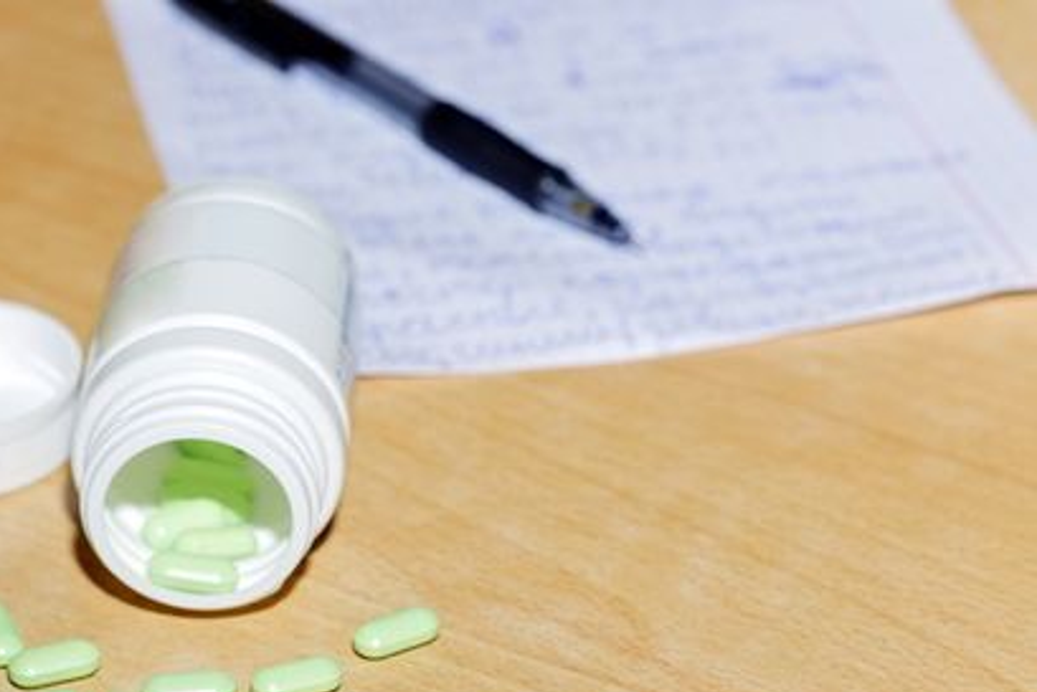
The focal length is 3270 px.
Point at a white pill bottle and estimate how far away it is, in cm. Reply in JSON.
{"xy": [219, 376], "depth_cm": 53.2}
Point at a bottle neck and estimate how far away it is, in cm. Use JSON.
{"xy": [211, 411], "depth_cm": 52.8}
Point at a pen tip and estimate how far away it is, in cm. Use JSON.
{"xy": [581, 209], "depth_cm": 65.2}
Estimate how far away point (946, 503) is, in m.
0.588
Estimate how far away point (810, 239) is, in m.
0.653
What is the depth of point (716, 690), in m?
0.546
